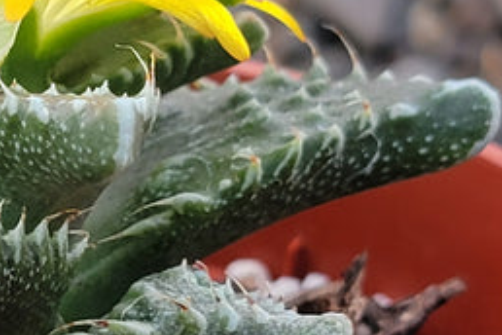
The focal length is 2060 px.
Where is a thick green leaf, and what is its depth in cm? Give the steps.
Location: (267, 164)
Endpoints: (88, 230), (481, 82)
Span in pixels = sqrt((481 - 88)^2 + (230 - 82)^2) = 420 px
True span: about 3.3 cm
Distance from the camera = focal length * true span / span in pixels = 2060 * 3.3 / 420 = 16.2 cm
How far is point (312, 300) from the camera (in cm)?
18.6
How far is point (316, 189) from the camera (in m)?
0.164
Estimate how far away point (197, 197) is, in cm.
15.8
